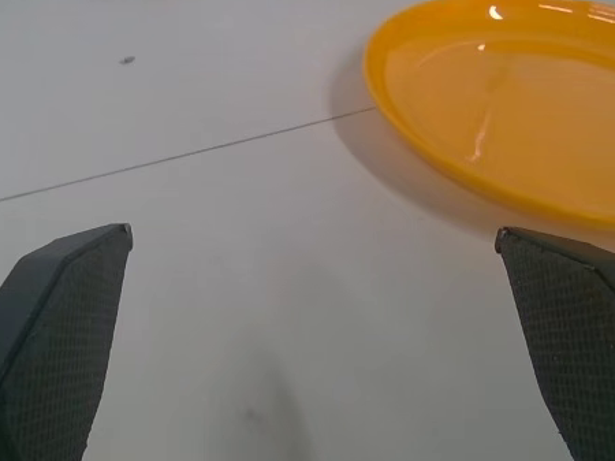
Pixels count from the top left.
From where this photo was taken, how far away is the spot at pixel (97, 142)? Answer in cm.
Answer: 24.7 centimeters
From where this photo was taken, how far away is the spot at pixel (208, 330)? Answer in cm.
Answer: 17.9 centimeters
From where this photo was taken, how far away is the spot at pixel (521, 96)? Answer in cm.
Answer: 28.0 centimeters
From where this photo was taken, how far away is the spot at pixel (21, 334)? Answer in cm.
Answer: 6.2 centimeters
